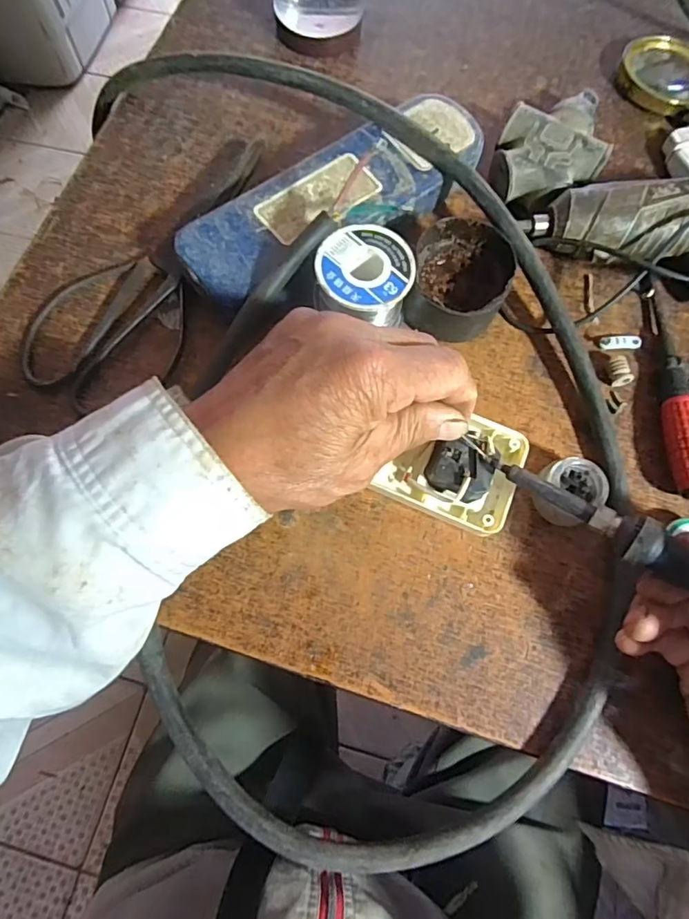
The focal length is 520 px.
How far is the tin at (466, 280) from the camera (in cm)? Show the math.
Edges: (458, 217), (458, 343)
Real size ~ 7.4 cm
Size in the image = 343 - 217 = 126 px
Distance from the camera = focal length * real size / size in the image = 520 * 7.4 / 126 = 30.5 cm
